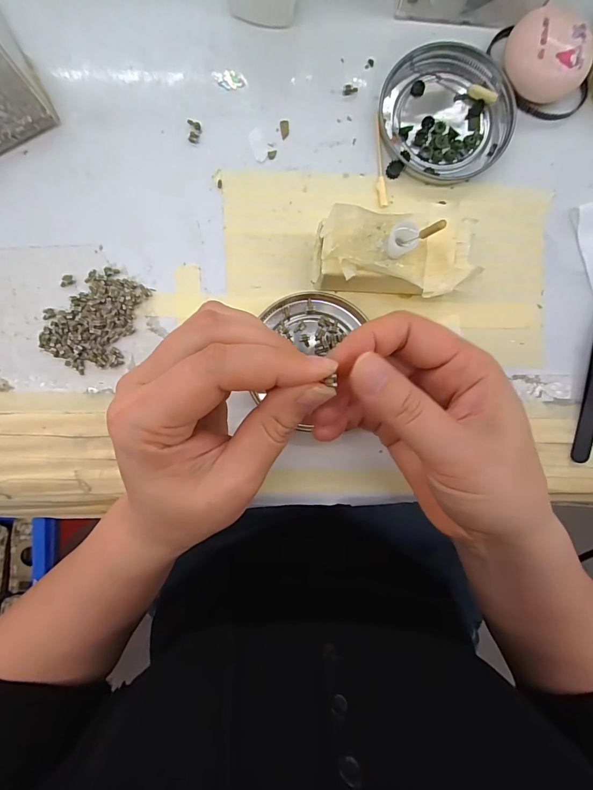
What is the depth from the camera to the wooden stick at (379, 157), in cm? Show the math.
Edges: (376, 114), (386, 207)
Actual span parallel to the image plane ≈ 5.6 cm
Span in pixels = √((386 - 376)² + (207 - 114)²) = 94 px
Focal length ≈ 390 px
Depth = focal length × actual span / span in pixels = 390 × 5.6 / 94 = 23.2 cm
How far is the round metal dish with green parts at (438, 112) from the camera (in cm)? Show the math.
Edges: (446, 41), (446, 184)
Actual span parallel to the image plane ≈ 8.6 cm
Span in pixels = 184 - 41 = 143 px
Depth = focal length × actual span / span in pixels = 390 × 8.6 / 143 = 23.5 cm
